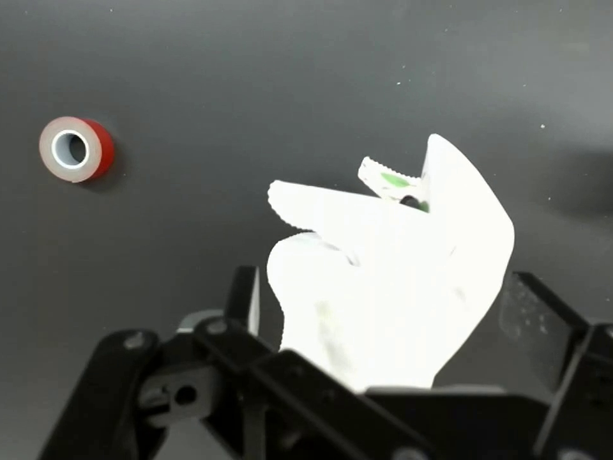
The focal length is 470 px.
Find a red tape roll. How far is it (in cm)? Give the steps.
Location: (70, 131)
Edges: (76, 117), (76, 182)
Size in the image = 182 − 117 = 65 px
Real size ≈ 5.2 cm
Depth = focal length × real size ÷ size in the image = 470 × 5.2 ÷ 65 = 37.6 cm
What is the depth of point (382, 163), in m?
0.39
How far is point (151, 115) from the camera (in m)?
0.40
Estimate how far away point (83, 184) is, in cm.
41.3
